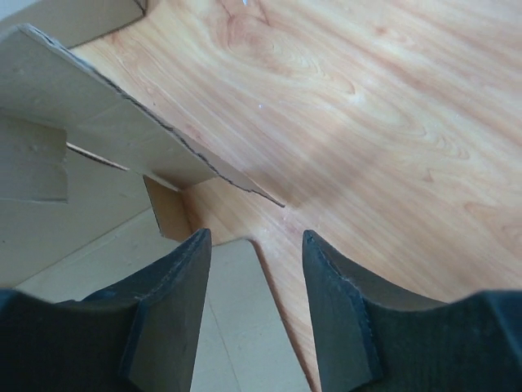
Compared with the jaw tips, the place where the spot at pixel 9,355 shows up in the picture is lower.
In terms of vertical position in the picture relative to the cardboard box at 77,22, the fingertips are further down.
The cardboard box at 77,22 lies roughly 0.36 metres from the fingertips.
